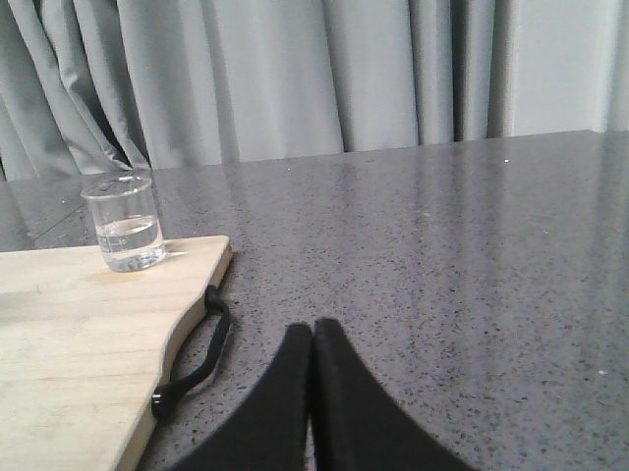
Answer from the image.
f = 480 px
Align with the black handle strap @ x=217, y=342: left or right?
In this image, the black handle strap @ x=217, y=342 sits on the gripper's left.
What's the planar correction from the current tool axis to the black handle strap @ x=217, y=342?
To center the black handle strap @ x=217, y=342 on the tool axis, the gripper moves 5.5 cm left and 8.6 cm down.
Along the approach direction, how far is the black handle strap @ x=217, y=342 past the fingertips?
Counting only the direction the gripper points, the black handle strap @ x=217, y=342 is ahead of the jaw tips by 13.3 cm.
